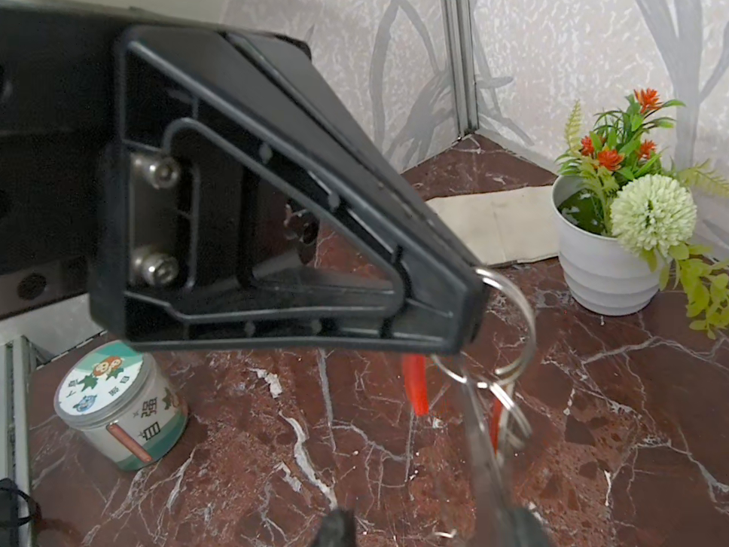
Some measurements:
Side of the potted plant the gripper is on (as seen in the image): left
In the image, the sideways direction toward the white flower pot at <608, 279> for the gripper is right.
